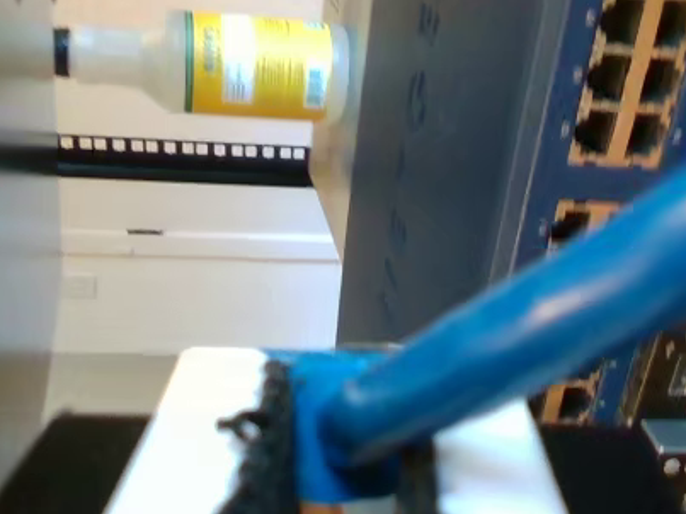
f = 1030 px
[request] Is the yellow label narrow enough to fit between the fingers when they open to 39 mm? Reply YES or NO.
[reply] NO.
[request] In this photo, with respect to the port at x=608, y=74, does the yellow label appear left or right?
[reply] Left.
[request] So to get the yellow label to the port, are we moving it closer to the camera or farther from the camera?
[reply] Closer.
